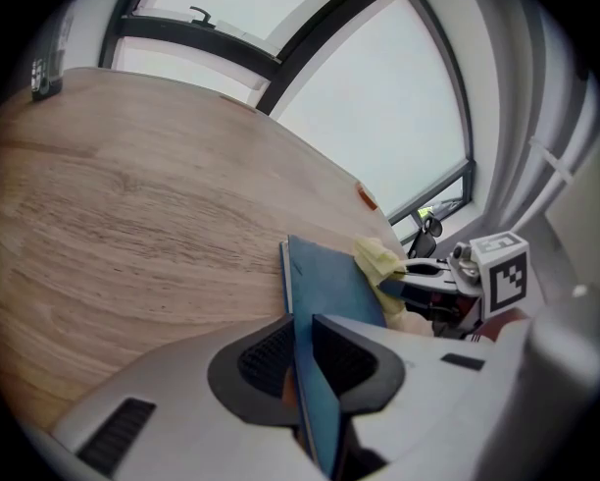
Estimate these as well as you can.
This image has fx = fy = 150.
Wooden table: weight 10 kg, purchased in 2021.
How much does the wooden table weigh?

10 kg

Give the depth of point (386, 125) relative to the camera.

roughly 73.0 centimetres

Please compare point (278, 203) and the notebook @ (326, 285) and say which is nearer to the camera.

the notebook @ (326, 285)

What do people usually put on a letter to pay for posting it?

A postage stamp

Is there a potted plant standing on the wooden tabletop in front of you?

No, there isn't.

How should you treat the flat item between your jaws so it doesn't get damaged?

Grip it just firmly enough to hold it, and avoid bending or creasing it.

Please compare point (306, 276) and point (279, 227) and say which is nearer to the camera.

point (306, 276)

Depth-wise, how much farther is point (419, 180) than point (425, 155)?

roughly 20.8 centimetres

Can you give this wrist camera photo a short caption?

Two grippers at work by a window

